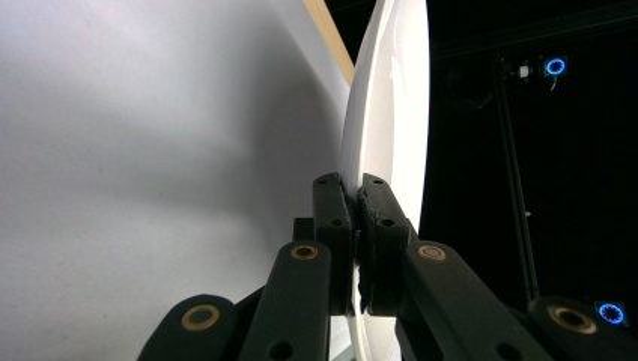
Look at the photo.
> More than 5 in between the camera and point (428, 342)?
no
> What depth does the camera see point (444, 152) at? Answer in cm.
131.0 cm
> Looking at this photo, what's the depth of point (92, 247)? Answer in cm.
7.8 cm
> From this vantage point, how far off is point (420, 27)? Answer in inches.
8.1 in
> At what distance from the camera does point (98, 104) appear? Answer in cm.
8.1 cm
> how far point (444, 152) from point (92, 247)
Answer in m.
1.359 m
